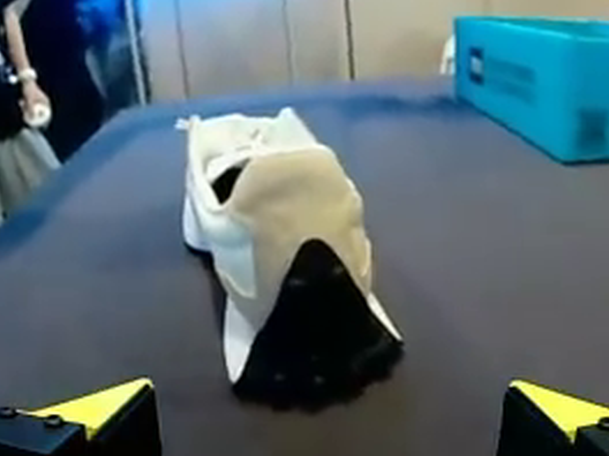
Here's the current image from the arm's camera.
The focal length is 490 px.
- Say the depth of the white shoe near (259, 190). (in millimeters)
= 206
